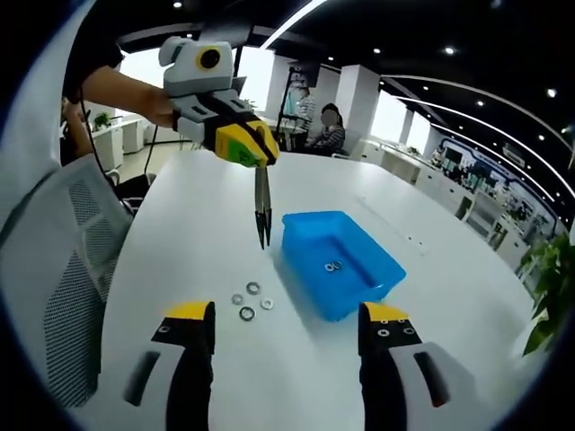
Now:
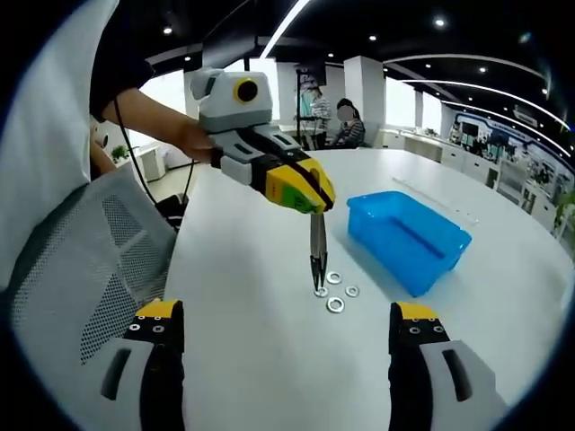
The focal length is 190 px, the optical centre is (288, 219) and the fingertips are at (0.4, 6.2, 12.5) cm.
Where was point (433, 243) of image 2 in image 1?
[369, 270]
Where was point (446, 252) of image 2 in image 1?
[380, 281]
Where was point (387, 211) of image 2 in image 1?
[327, 230]
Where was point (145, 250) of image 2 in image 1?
[101, 233]
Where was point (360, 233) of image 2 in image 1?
[291, 251]
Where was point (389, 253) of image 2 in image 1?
[314, 275]
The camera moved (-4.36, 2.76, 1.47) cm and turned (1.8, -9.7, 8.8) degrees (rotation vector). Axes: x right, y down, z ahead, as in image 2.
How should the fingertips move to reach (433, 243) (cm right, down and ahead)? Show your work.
Same point in image 1: (369, 270)
Lens distortion: too large to triangulate
Depth ≈ 22.8 cm
Right of the camera ≈ 22.3 cm
Down from the camera ≈ 3.7 cm
Offset = (right, down, depth) − fingertips = (22.3, 3.7, 22.8) − (0.4, 6.2, 12.5) = (21.9, -2.5, 10.3) cm
Would the fingertips close on that exact spot? no
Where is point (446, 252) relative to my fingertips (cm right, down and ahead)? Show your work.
Same point in image 1: (380, 281)
Lens distortion: too large to triangulate
Depth ≈ 20.2 cm
Right of the camera ≈ 23.1 cm
Down from the camera ≈ 4.9 cm
Offset = (right, down, depth) − fingertips = (23.1, 4.9, 20.2) − (0.4, 6.2, 12.5) = (22.7, -1.3, 7.7) cm
Would the fingertips close on that exact spot? no
